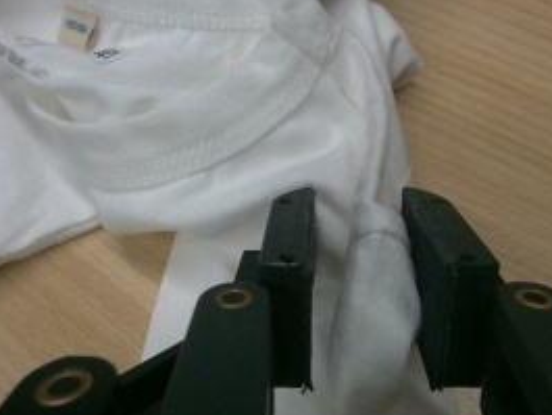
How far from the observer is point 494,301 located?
6.8 cm

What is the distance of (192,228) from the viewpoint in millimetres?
107

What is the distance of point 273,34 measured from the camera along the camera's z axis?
0.114m

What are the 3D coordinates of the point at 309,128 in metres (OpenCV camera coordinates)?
(0.008, -0.019, 0.110)

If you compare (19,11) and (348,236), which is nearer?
(348,236)

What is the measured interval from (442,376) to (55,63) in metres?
0.125

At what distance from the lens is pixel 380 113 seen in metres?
0.111

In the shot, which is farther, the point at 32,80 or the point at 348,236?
the point at 32,80

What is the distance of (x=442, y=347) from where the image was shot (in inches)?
2.90

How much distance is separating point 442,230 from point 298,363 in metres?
0.035

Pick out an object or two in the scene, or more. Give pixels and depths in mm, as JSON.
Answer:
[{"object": "neck label", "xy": [78, 28], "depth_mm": 134}, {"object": "shirt", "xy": [190, 124], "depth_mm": 109}]

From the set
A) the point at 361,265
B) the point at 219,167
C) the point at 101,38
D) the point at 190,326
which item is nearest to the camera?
the point at 190,326

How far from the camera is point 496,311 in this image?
0.067 metres

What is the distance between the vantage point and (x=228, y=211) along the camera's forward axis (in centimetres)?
10.5

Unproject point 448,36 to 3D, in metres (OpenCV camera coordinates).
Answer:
(0.064, -0.063, 0.160)

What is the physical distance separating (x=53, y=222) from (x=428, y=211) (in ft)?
0.338

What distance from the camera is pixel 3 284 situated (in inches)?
5.28

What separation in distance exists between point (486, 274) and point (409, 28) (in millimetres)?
123
